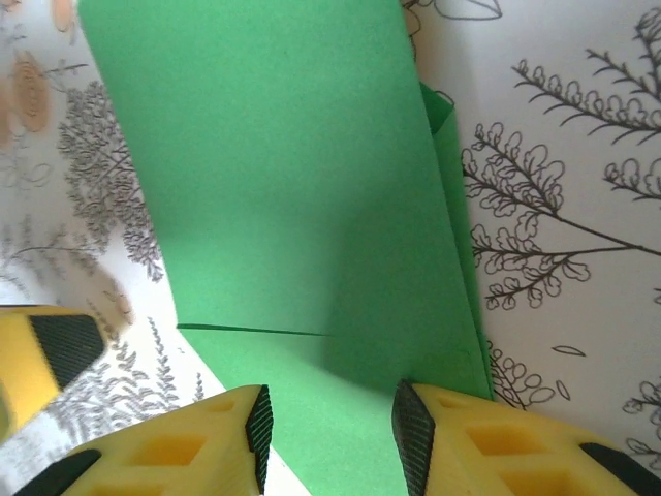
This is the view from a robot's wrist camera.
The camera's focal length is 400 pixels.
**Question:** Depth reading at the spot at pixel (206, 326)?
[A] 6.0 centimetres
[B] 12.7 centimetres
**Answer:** B

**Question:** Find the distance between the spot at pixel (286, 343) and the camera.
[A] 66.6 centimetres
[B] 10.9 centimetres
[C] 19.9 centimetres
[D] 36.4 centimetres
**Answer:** B

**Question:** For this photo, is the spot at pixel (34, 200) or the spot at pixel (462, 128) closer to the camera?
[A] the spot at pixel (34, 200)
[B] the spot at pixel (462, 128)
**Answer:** B

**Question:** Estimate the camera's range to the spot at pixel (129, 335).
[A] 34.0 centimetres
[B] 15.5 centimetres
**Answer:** B

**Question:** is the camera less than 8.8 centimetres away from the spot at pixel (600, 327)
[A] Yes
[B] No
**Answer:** A

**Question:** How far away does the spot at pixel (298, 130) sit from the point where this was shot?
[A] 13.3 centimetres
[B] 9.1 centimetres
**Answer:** B

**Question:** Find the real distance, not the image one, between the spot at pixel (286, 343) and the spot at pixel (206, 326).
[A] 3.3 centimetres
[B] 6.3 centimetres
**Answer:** A

